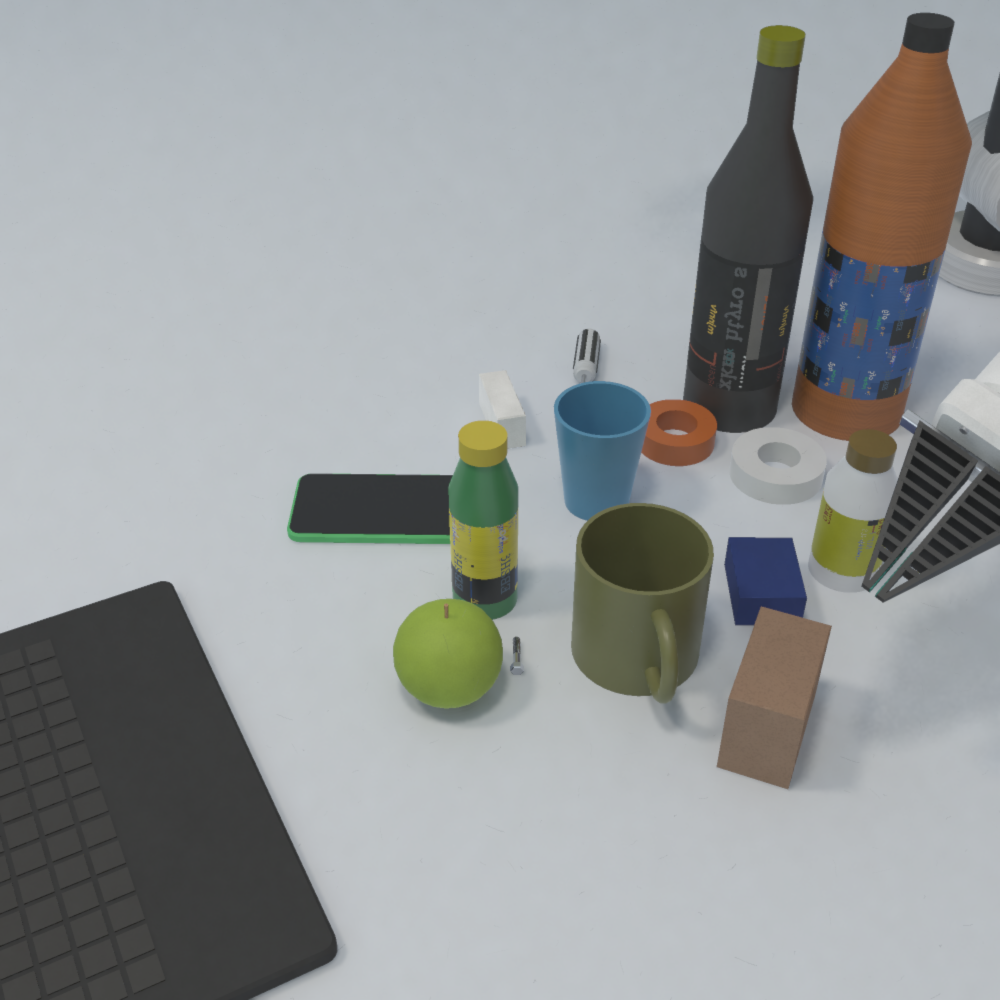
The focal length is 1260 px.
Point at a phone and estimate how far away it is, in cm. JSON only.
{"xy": [371, 509], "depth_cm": 91.0}
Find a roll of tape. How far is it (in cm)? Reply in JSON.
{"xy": [679, 445], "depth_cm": 95.0}
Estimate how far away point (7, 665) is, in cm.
78.8
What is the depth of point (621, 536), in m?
0.80
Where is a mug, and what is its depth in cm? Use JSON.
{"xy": [634, 619], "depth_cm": 74.2}
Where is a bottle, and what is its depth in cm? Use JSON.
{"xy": [883, 240], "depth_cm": 87.4}
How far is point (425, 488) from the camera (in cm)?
92.9
